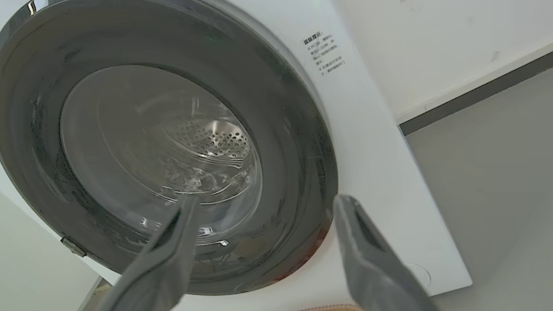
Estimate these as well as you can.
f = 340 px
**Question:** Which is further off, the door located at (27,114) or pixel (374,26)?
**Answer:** pixel (374,26)

